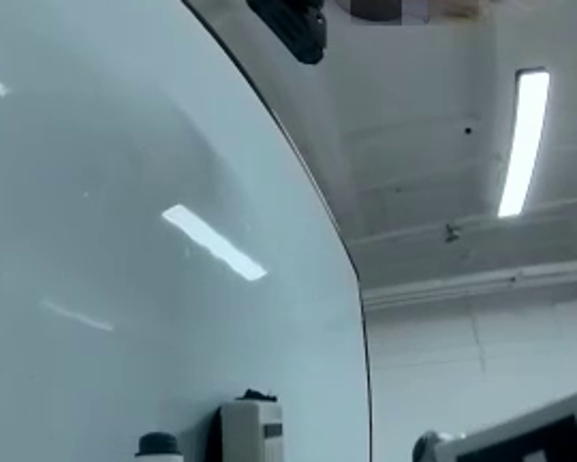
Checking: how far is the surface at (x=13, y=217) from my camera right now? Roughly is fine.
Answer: 10 cm
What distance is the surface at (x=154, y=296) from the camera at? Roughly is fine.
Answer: 17 cm
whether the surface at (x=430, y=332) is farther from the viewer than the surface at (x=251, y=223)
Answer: yes
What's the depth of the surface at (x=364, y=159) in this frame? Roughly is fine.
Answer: 278 cm
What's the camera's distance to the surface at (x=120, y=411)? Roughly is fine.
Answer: 12 cm
